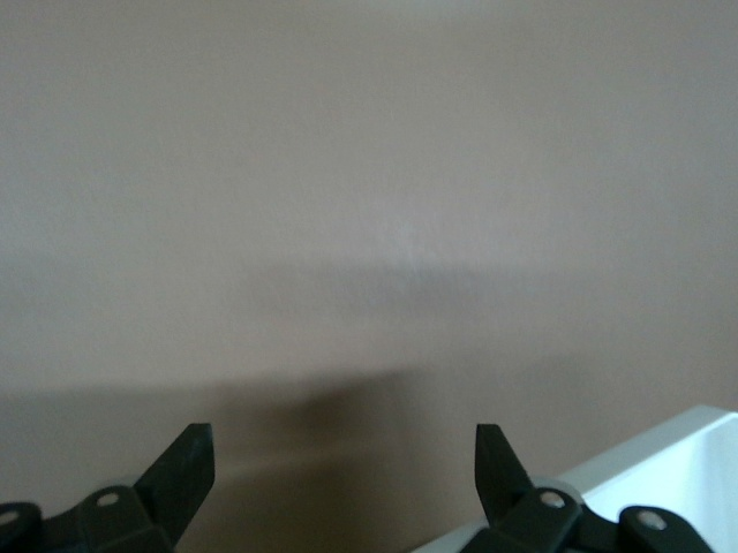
* **the spot at <72, 287> distance from lens:** 21.1 cm
* **the spot at <611, 112> range from camera:** 33.8 cm
* **the spot at <151, 308> depth value:** 22.4 cm
